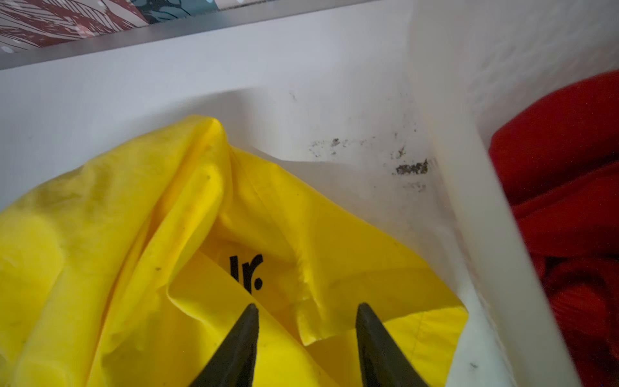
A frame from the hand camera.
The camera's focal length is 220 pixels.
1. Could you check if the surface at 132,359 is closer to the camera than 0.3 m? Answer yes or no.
Yes
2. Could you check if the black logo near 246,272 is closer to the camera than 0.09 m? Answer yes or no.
No
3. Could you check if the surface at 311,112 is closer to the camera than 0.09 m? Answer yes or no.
No
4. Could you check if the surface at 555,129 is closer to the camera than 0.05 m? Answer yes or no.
No
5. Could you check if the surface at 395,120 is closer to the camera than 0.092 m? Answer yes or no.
No
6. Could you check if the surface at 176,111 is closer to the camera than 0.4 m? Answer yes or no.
Yes
